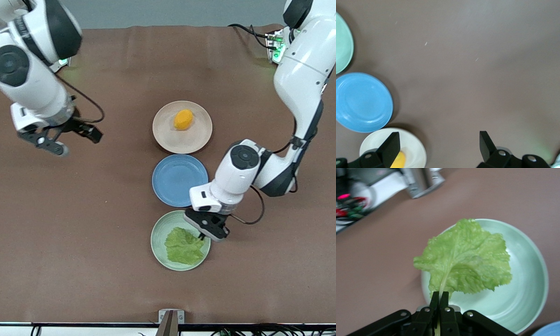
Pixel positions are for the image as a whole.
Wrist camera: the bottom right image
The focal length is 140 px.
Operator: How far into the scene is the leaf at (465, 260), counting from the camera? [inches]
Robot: The depth is 7.1 inches.
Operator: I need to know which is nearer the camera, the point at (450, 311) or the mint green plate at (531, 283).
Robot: the point at (450, 311)
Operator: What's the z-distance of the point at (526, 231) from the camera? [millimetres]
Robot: Depth: 265 millimetres.
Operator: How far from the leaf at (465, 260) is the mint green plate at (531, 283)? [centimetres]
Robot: Close to 13.0 centimetres.
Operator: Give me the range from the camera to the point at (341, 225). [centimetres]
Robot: It's 30.2 centimetres away.
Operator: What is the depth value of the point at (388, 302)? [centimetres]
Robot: It's about 24.4 centimetres away.
